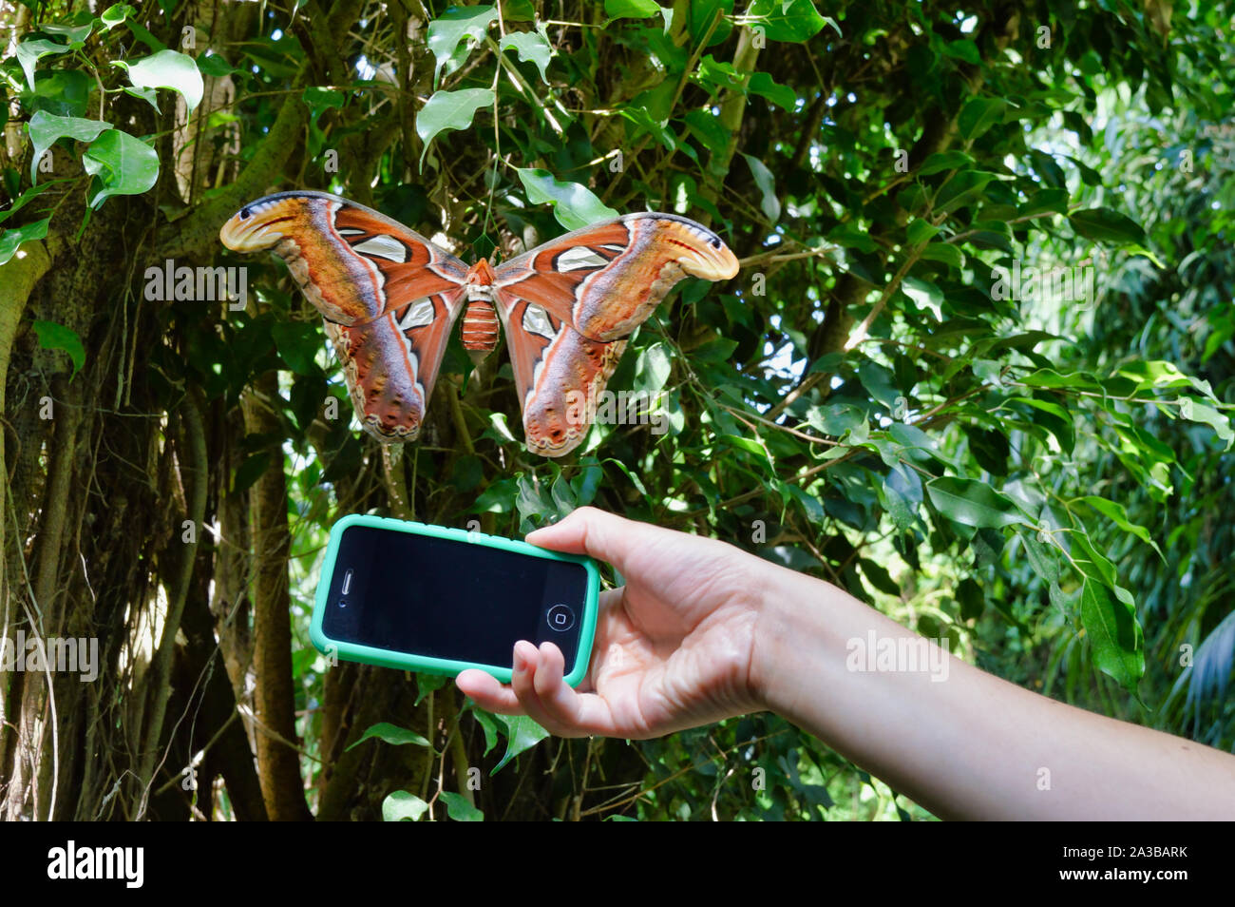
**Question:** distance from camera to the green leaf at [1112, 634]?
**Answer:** Seen from the camera, the green leaf at [1112, 634] lies at a depth of 0.721 m.

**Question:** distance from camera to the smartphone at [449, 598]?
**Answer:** Seen from the camera, the smartphone at [449, 598] lies at a depth of 0.669 m.

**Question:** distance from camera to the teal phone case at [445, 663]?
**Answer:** Seen from the camera, the teal phone case at [445, 663] lies at a depth of 0.659 m.

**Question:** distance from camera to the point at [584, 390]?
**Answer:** Seen from the camera, the point at [584, 390] lies at a depth of 0.731 m.

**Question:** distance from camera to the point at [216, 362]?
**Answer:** Seen from the camera, the point at [216, 362] lies at a depth of 0.914 m.

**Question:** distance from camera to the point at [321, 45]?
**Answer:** Seen from the camera, the point at [321, 45] lies at a depth of 0.858 m.

